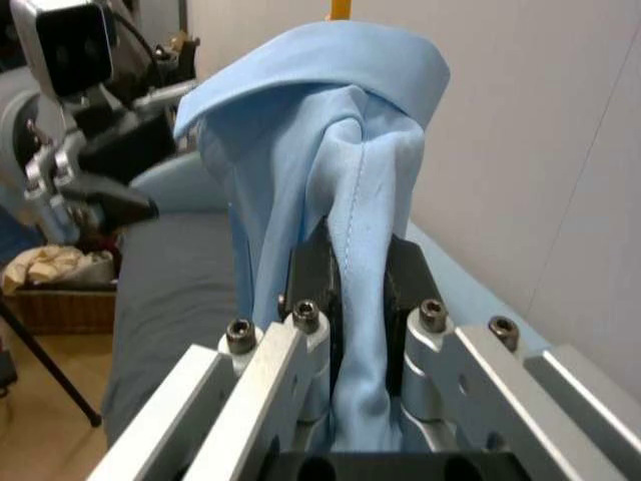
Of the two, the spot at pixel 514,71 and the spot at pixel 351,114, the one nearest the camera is the spot at pixel 351,114.
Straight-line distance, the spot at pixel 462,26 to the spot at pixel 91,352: 63.2 inches.
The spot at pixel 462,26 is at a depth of 26.6 inches.
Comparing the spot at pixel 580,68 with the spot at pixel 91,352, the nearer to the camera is the spot at pixel 580,68.
